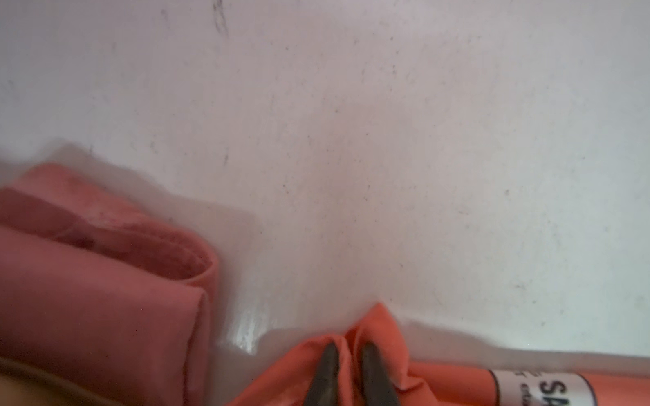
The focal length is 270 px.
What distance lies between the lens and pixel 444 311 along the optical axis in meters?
0.096

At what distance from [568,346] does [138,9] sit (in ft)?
0.597

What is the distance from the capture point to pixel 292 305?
0.100m

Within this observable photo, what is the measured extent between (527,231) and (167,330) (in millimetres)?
116

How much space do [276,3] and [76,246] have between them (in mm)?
93

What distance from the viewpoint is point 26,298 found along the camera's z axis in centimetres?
7.9

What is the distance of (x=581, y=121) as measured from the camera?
85 millimetres

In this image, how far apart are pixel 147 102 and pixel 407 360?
0.118 m

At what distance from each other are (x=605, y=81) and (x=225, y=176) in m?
0.129

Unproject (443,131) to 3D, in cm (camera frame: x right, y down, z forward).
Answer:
(4.0, -2.2, 8.8)

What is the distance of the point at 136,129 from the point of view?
0.311ft

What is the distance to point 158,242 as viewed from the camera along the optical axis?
9.2 centimetres

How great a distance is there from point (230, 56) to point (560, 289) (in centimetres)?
13.6

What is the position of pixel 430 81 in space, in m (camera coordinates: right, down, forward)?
(0.035, -0.037, 0.087)

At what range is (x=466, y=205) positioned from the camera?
90 millimetres

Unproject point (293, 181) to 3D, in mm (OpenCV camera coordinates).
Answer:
(-10, -7, 94)

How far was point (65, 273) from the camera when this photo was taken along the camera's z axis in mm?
79

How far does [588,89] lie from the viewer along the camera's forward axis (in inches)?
3.28
